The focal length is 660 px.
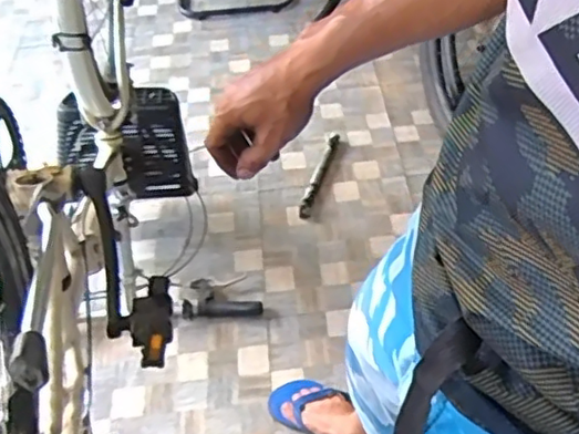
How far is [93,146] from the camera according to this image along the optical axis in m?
1.29

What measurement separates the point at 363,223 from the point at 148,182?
540 millimetres

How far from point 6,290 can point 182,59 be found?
1699 millimetres

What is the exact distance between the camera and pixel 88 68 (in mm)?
1202

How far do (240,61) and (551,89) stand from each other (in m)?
1.94

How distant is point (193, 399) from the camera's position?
140.7 cm

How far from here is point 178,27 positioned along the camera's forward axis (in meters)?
2.33

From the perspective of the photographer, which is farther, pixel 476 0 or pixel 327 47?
pixel 327 47

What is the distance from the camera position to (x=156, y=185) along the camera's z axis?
1.49 metres

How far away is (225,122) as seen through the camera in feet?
2.00

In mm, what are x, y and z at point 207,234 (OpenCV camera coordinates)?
(-201, 40, 1656)

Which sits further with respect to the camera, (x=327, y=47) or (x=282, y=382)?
(x=282, y=382)

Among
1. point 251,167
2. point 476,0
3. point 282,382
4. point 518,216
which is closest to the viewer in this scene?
point 518,216

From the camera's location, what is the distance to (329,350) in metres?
1.45

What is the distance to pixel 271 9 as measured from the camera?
2.30 metres

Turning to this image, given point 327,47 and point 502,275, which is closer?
point 502,275

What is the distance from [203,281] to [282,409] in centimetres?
36.7

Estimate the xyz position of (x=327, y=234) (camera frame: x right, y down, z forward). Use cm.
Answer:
(9.5, 4.1, 165.2)

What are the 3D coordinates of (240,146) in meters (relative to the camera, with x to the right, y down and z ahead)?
(-0.047, -0.069, 0.648)

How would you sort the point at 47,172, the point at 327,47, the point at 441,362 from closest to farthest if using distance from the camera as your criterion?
the point at 441,362 → the point at 327,47 → the point at 47,172

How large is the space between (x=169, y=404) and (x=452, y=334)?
1084 mm

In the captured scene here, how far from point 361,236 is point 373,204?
11.4 centimetres

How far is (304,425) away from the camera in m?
1.31
